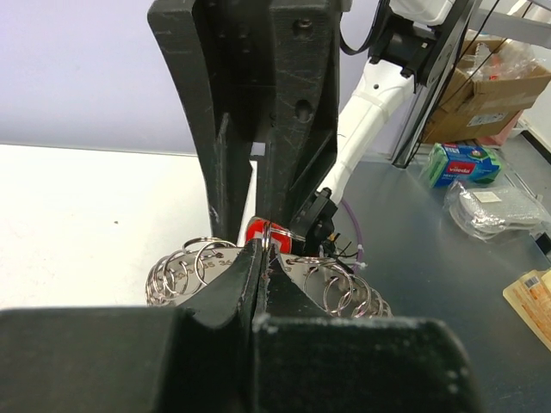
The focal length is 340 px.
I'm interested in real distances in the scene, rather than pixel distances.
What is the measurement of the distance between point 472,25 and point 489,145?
21.26 inches

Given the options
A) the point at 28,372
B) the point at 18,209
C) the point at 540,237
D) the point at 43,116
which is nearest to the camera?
the point at 28,372

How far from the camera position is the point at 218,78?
15.5cm

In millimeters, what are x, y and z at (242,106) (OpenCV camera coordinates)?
(-16, -53, 172)

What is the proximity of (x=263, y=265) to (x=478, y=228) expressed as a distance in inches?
23.86

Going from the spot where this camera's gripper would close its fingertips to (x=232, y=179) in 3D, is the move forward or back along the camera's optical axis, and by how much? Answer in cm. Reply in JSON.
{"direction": "forward", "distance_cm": 2.5}

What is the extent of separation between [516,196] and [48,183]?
877 millimetres

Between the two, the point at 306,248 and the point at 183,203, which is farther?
the point at 183,203

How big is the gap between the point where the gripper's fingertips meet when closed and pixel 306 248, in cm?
34.8

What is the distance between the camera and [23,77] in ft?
2.113

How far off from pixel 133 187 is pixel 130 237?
122mm

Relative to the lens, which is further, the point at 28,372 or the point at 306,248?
the point at 306,248

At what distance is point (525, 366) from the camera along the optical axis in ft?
1.546

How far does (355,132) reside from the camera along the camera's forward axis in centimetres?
44.7

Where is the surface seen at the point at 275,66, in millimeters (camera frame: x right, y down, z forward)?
(1, -59, 139)

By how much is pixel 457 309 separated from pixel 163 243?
48.0 centimetres

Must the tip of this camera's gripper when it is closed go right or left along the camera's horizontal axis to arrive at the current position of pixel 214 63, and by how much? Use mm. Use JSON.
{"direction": "left", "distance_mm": 21}

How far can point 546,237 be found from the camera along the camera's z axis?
2.045 feet

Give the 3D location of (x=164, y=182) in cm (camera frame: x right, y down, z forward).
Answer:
(-21.0, -5.3, 65.4)

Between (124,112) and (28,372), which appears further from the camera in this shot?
(124,112)

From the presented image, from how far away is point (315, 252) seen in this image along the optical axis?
20.23 inches

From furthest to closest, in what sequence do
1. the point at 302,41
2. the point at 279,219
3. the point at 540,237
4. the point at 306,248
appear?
the point at 540,237
the point at 306,248
the point at 279,219
the point at 302,41

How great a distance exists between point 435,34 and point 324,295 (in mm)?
395

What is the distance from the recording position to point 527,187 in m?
0.685

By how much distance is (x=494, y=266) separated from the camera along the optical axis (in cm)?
59.0

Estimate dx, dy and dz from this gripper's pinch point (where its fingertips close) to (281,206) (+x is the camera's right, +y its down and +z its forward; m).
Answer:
(0.009, -0.019, 0.020)

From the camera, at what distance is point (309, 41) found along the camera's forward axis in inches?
5.13
